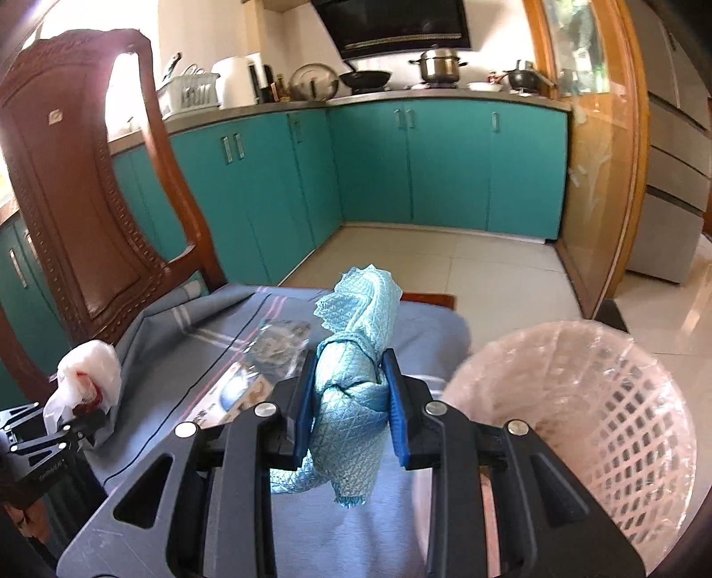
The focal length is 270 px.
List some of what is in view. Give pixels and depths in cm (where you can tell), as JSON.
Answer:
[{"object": "blue cloth", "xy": [356, 356], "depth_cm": 10.4}, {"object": "chair seat", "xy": [427, 329], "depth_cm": 29.4}, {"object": "pink basket", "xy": [623, 427]}]

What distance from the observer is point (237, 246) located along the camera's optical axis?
92.0 cm

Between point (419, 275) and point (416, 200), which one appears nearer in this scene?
point (419, 275)

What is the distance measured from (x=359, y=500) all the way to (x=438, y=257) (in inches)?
50.61

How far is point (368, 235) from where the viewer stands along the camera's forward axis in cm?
155.2

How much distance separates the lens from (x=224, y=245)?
0.86 m

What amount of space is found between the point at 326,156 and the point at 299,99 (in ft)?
1.66

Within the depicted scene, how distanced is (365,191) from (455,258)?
25.29 inches

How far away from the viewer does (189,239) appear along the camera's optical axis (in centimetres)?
41.1

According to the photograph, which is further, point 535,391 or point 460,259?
point 460,259

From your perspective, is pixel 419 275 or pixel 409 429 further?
pixel 419 275

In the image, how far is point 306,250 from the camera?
1339mm

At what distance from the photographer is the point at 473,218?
1.35 m

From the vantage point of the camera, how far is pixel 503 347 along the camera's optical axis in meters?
0.21

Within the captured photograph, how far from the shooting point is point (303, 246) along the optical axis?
4.286 feet

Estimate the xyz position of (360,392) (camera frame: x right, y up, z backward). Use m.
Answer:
(0.003, -0.037, -0.092)

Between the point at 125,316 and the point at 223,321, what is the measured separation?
156 mm

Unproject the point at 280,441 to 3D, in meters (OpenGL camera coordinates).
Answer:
(-0.020, -0.043, -0.067)
